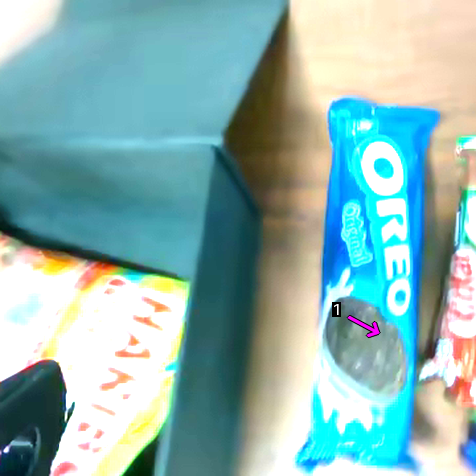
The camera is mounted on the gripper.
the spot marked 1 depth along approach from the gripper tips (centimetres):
7.7
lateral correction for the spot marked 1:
right
